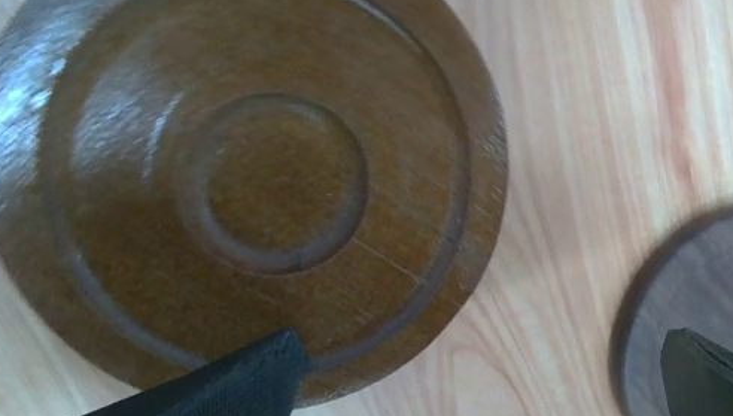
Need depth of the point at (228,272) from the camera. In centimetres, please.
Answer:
roughly 14.8 cm
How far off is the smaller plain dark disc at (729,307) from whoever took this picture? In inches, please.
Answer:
roughly 7.4 in
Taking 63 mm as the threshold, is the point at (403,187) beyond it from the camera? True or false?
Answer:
true
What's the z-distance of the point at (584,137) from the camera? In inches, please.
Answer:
roughly 6.5 in
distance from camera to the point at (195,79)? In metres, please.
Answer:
roughly 0.138 m
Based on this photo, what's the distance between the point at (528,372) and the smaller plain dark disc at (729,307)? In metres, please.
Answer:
roughly 0.072 m
